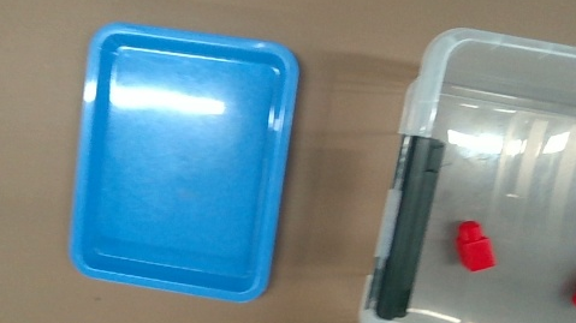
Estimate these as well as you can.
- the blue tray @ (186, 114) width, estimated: 26.3 cm
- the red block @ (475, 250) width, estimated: 3.8 cm
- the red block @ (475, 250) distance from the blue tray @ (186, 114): 40.2 cm
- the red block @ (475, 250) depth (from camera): 57.0 cm
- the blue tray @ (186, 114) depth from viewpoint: 61.2 cm
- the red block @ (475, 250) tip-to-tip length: 6.2 cm
